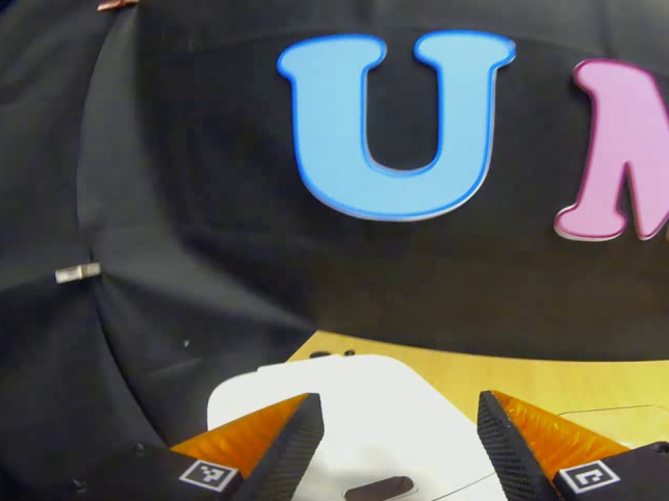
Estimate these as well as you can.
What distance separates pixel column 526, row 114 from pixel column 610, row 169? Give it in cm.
About 14.8 cm apart.
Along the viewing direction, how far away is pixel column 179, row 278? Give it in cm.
The camera is 68.0 cm from pixel column 179, row 278.
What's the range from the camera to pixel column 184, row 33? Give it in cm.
Roughly 46.0 cm from the viewpoint.
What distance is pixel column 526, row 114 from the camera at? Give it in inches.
Maybe 13.5 in.
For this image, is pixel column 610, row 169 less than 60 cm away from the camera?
Yes
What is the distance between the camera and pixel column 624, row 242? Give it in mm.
The depth is 362 mm.
